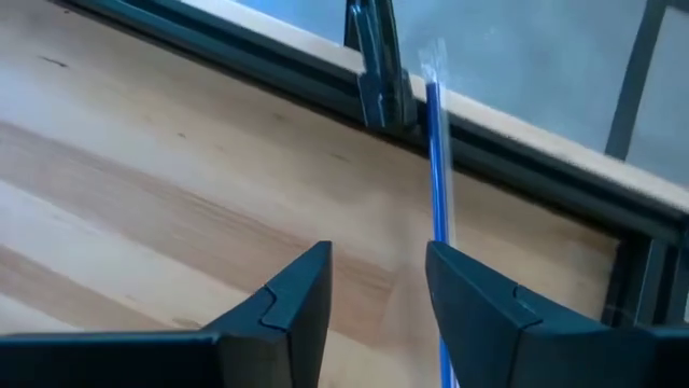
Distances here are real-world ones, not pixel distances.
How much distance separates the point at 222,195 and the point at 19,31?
0.13m

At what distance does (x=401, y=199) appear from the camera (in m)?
0.17

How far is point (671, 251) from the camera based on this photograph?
161 millimetres

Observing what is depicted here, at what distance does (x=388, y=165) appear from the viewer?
16.8 centimetres

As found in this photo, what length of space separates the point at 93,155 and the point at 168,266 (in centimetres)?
6.4

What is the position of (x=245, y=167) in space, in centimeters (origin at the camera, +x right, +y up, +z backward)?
(-4.9, 1.3, -16.4)

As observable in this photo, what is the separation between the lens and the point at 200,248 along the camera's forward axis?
15.6 centimetres

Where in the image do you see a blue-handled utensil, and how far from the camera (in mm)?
[435, 162], 163 mm

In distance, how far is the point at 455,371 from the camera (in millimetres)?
85

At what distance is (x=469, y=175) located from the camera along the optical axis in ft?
0.56

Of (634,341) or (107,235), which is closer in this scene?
(634,341)

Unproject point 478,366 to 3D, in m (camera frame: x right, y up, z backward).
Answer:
(0.027, -0.036, -0.073)

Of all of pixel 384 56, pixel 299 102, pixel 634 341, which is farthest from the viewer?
pixel 299 102

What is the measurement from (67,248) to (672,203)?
275 millimetres

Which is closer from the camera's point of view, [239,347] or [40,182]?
[239,347]

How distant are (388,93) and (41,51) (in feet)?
0.56

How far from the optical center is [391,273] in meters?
0.16

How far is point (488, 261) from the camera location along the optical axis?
16.2 centimetres
